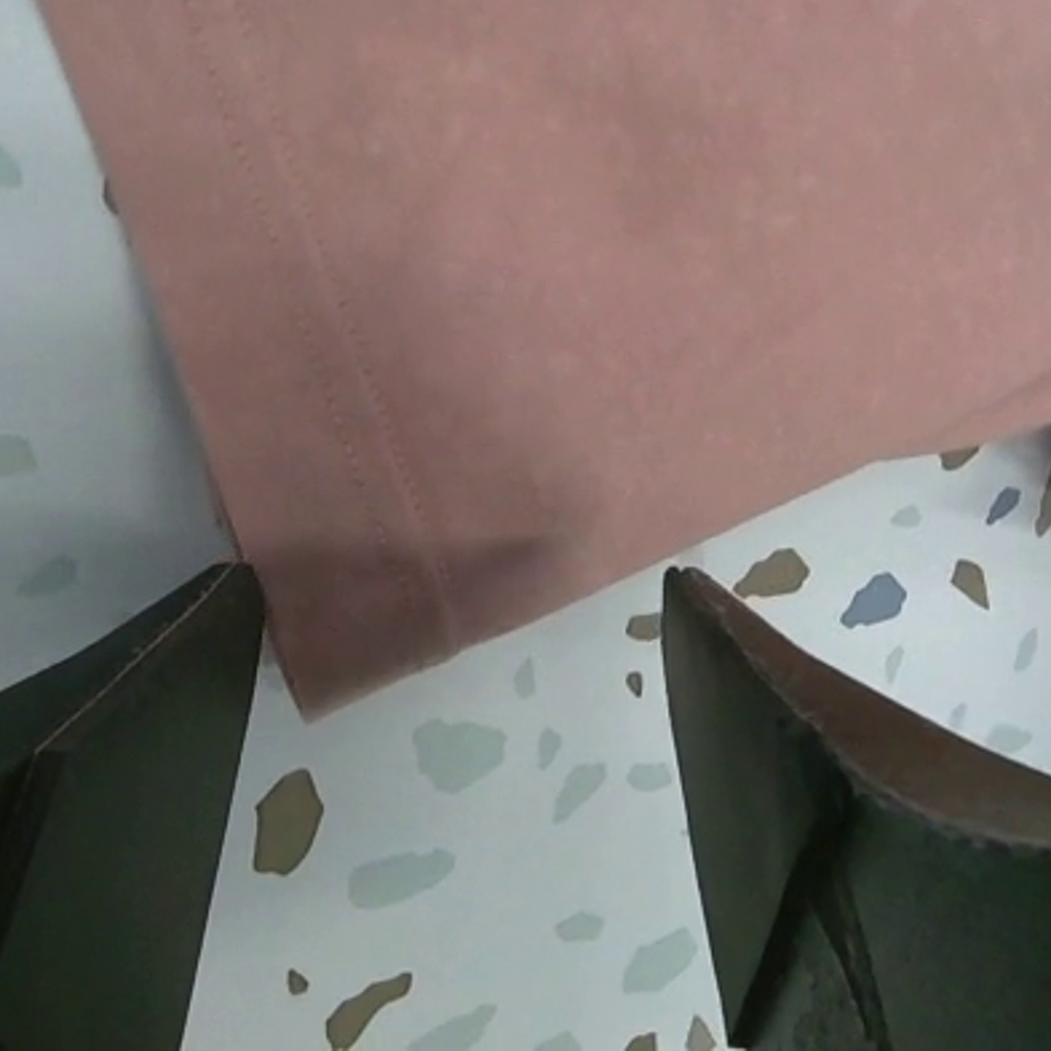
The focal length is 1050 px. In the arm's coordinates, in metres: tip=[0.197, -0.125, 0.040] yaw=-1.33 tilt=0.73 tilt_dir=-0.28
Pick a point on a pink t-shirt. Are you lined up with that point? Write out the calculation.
Pink t-shirt: pixel (712, 143)
Where the gripper would land if lowered vertically: (411, 546)
Error right in the picture ≈ 0.050 m
Error up in the picture ≈ 0.062 m
Picture right, in the arm's axes = (cos(yaw), sin(yaw)) = (cos(-1.33), sin(-1.33)) = (0.238, -0.971)
Picture up, in the arm's axes = (-sin(yaw), cos(yaw)) = (0.971, 0.238)
Move = error right × picture right + error up × picture up = 0.050 × (0.238, -0.971) + 0.062 × (0.971, 0.238) = (0.072, -0.034) m
New position = tip + move = (0.197, -0.125) + (0.072, -0.034) = (0.269, -0.159) m
Distance to move = √(0.072² + (-0.034)²) = 0.080 m
Lined up (within 0.02 m)? 0.080 ≥ 0.02, so no
